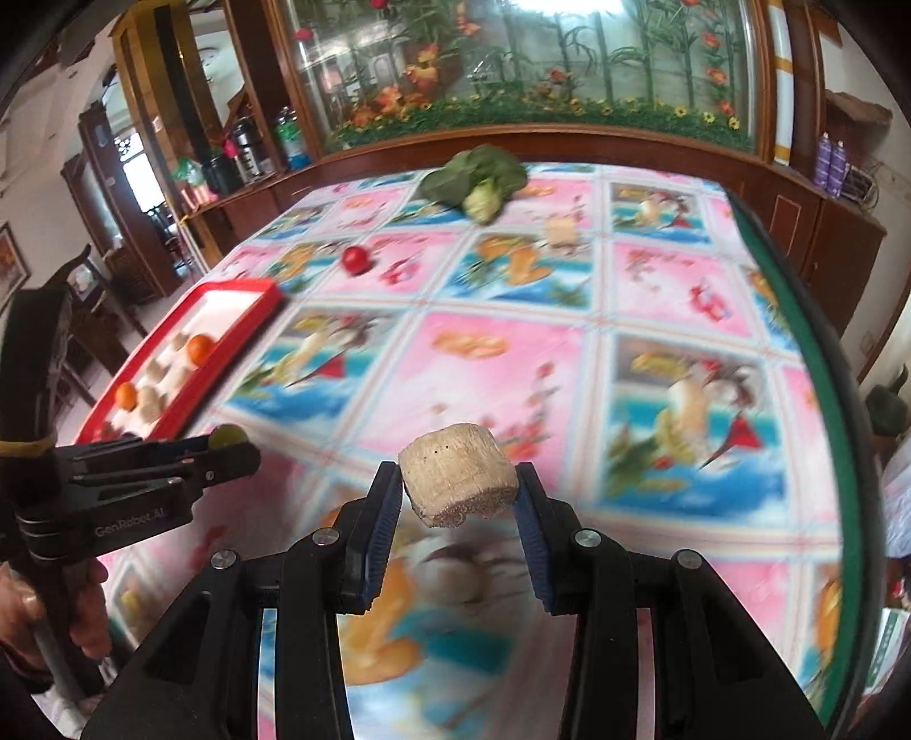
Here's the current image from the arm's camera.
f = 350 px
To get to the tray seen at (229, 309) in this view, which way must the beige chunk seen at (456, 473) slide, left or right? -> left
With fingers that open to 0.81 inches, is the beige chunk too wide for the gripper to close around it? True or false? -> true
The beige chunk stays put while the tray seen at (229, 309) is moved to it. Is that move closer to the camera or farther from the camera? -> closer
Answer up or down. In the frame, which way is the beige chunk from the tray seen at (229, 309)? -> down
